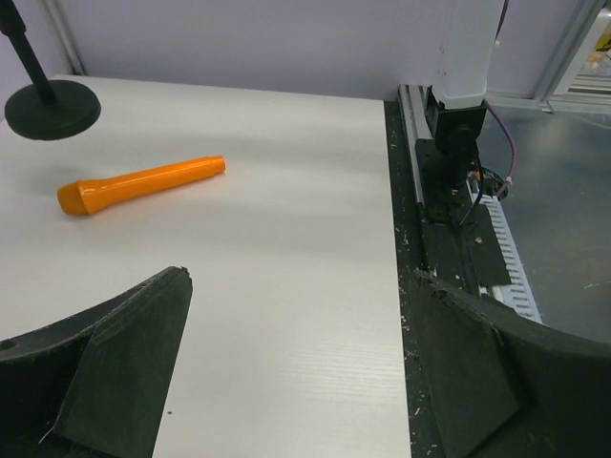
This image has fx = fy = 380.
- Roughly how far is the point at x=269, y=268 from the point at x=253, y=288 in the actual scene?
- approximately 0.036 meters
- Where along the depth axis is the point at x=251, y=375, counting from the camera?
- approximately 0.390 meters
- what depth is the point at x=269, y=268 at
- approximately 0.481 meters
- Note to self: check how much farther the point at x=101, y=120 is from the camera than the point at x=70, y=91.
- approximately 0.183 meters
- depth of the point at x=347, y=83
- approximately 0.820 meters
- What's the straight distance from the point at x=347, y=83 over to the point at x=9, y=260?
- approximately 0.687 meters
- How far from the camera would you say the point at x=253, y=288 is?
- approximately 0.459 meters
- What is the distance between the camera and the point at x=9, y=260?
- approximately 0.472 meters
